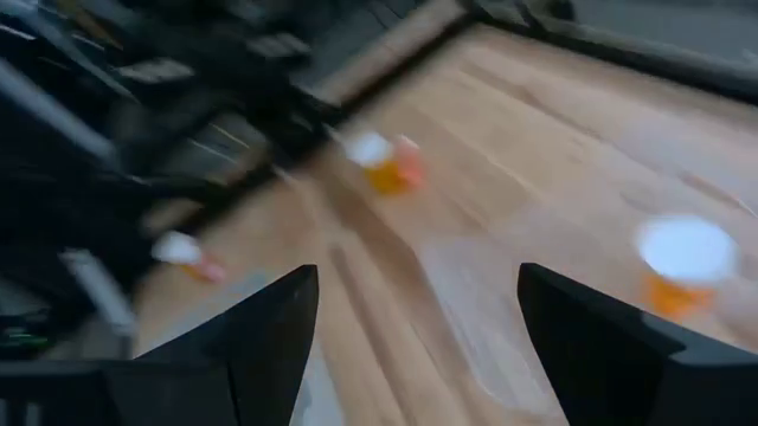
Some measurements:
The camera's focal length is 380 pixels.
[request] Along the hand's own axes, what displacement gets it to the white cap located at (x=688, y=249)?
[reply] right 17.1 cm, down 4.6 cm, forward 11.2 cm
